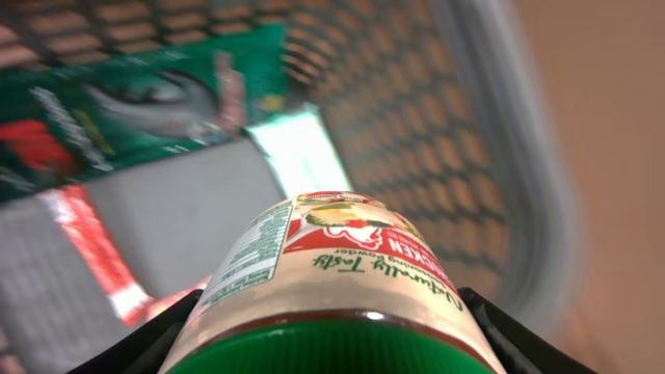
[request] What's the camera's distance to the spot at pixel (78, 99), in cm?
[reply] The depth is 25 centimetres.
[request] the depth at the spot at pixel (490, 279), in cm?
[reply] Maybe 23 centimetres.
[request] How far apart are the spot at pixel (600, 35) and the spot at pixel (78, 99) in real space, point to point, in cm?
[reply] approx 58 centimetres
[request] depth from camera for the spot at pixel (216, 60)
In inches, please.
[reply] Somewhere near 11 inches.
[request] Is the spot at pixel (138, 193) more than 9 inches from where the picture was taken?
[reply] Yes.
